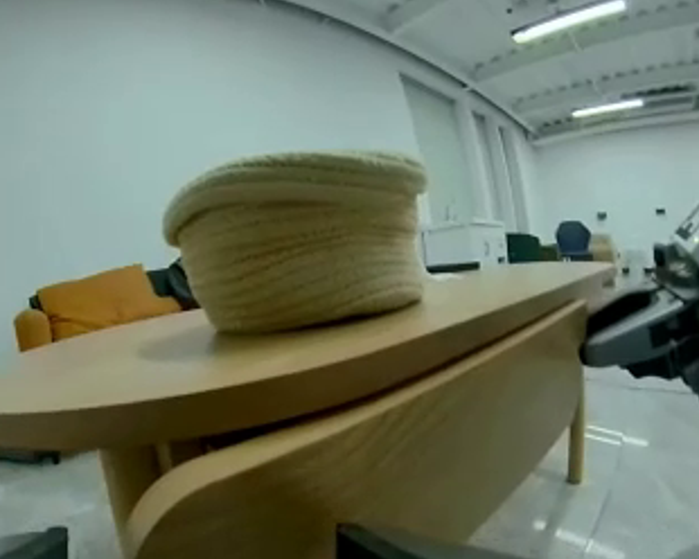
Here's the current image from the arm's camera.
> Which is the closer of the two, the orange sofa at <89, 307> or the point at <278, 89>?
the orange sofa at <89, 307>
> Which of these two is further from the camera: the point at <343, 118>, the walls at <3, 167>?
the point at <343, 118>
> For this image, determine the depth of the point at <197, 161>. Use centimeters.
182.7 centimeters
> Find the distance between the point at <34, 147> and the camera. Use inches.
46.7 inches
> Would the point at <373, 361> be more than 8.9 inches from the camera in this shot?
no
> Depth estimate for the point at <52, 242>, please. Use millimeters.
1204 millimeters
